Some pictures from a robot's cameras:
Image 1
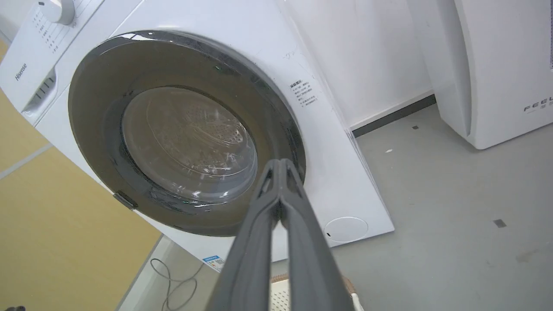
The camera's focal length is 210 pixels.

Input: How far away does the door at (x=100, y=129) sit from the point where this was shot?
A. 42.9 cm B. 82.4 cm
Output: A
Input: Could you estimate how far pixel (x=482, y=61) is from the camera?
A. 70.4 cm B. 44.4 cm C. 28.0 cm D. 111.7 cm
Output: B
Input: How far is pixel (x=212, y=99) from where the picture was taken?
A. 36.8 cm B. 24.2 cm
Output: A
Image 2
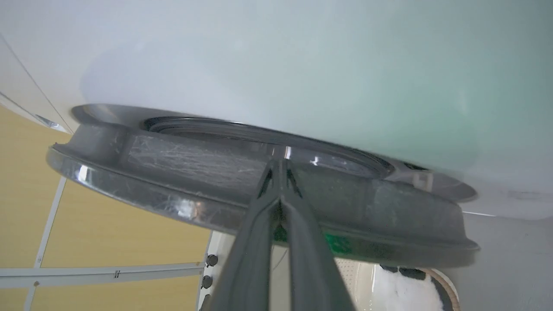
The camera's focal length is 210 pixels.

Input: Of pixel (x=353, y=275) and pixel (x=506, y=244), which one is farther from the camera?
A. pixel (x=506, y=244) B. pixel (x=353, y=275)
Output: B
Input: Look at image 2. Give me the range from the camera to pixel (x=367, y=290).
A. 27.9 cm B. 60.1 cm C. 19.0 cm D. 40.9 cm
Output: B
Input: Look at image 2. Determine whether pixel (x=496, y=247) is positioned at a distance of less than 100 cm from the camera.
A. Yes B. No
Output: A
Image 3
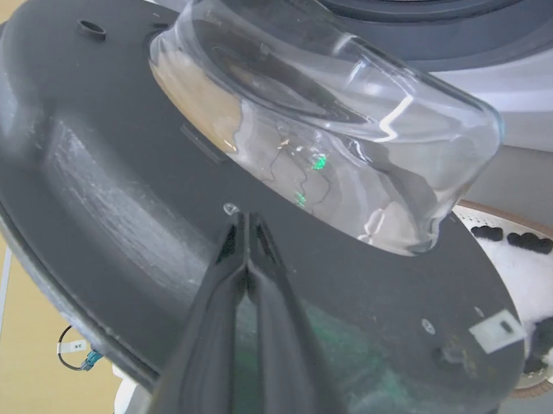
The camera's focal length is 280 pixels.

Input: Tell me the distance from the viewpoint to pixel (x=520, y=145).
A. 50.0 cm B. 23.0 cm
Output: A
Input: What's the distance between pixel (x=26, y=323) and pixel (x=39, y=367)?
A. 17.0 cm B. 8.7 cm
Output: A
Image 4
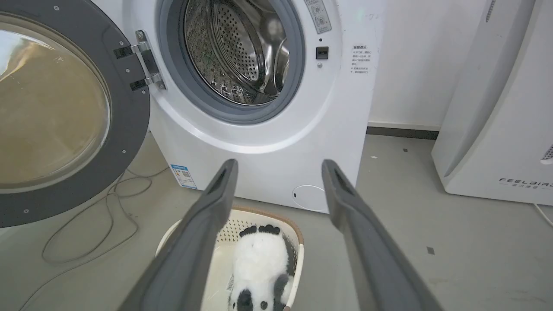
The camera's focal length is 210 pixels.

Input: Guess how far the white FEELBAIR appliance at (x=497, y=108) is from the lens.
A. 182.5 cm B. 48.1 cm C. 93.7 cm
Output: B
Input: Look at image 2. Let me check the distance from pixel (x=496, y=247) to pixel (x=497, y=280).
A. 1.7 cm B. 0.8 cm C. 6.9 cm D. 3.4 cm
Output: C
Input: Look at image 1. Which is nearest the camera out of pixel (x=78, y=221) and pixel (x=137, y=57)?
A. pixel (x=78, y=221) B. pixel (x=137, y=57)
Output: B
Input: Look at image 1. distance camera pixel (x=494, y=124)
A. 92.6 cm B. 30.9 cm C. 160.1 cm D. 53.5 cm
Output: D
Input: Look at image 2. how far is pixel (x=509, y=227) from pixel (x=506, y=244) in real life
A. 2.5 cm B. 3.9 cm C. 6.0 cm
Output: B
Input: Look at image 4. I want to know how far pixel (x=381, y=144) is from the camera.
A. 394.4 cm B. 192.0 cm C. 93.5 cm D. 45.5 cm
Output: C
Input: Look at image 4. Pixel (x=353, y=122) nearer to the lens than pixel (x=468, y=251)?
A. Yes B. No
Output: A
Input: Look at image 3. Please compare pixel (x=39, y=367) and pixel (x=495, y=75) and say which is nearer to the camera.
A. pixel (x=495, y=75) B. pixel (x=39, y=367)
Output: A
